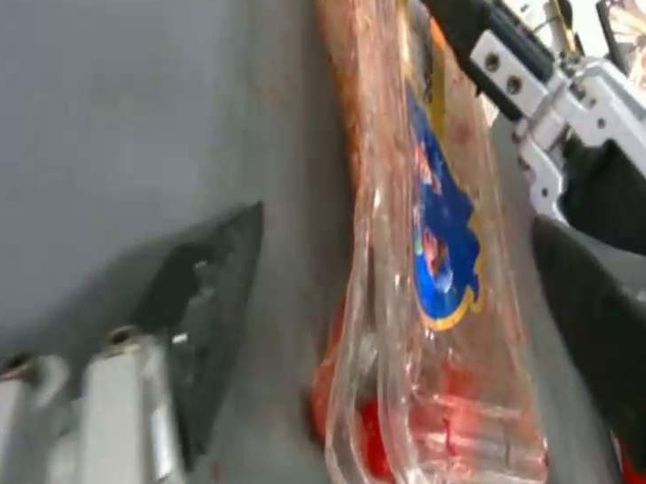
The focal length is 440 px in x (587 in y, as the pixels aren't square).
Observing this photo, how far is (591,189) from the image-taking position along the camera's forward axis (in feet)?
0.46

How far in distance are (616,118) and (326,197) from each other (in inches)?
3.81

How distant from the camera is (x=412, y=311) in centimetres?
12.3

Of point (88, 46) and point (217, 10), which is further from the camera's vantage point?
point (217, 10)

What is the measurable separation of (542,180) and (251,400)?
11.2 centimetres

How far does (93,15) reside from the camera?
0.11 metres

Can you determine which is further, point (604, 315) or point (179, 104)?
point (179, 104)

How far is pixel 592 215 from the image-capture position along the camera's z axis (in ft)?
0.46

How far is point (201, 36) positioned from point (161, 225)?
0.172 ft

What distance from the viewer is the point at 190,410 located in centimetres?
8.3

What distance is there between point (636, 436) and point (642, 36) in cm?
150.9

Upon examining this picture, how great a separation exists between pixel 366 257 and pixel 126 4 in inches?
3.22

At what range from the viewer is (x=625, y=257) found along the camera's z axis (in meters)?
0.09

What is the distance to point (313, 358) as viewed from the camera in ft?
0.43

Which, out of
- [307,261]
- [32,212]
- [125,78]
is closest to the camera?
[32,212]

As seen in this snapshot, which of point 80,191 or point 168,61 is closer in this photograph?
point 80,191

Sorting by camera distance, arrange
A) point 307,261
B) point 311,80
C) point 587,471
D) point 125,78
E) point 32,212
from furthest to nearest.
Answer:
point 587,471, point 311,80, point 307,261, point 125,78, point 32,212

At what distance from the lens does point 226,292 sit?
95 mm

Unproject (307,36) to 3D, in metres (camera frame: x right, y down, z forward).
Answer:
(-0.006, -0.064, 0.180)

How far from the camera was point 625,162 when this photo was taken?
0.13 metres

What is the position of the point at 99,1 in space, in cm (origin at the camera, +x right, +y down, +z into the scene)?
(-5.6, -4.6, 11.4)

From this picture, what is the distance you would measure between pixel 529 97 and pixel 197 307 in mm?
127

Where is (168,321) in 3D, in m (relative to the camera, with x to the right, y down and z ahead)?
(-0.029, 0.011, 0.085)
